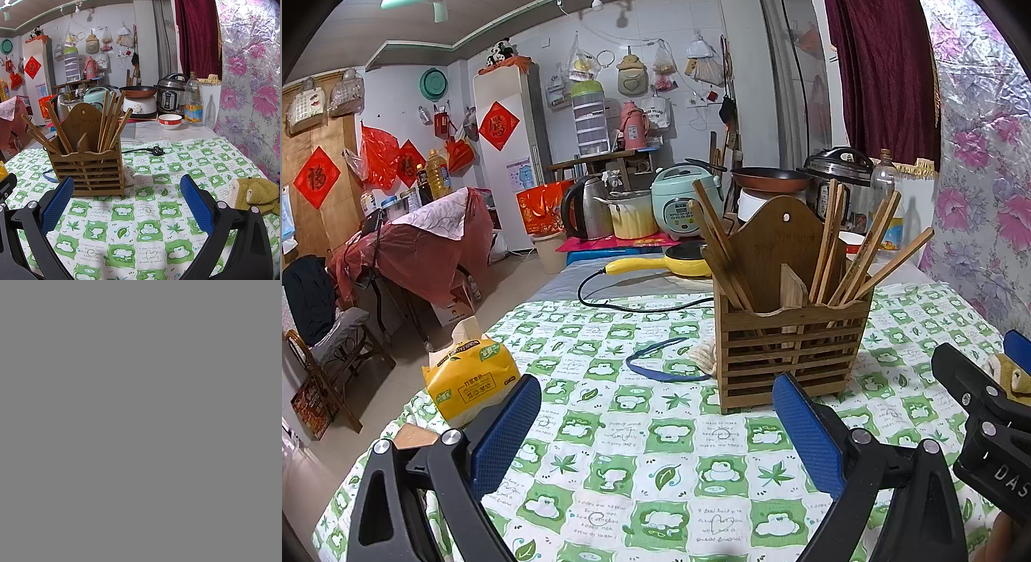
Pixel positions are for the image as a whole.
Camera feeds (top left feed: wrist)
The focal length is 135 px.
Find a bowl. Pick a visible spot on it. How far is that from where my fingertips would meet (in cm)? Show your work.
Where the fingertips would meet: at (128, 176), depth ≈ 12.9 cm
Bowl: at (170, 122), depth ≈ 61.4 cm
Ahead = object depth - fingertip depth = 61.4 - 12.9 = 48.5 cm
Right of the fingertips ≈ 20.1 cm
Down from the fingertips ≈ -11.6 cm
Total distance = sqrt(ahead^2 + right^2 + down^2) = sqrt(48.5^2 + 20.1^2 + (-11.6)^2) = 53.8 cm
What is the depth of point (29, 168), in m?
0.384
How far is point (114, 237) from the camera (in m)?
0.183
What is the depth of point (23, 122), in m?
1.568
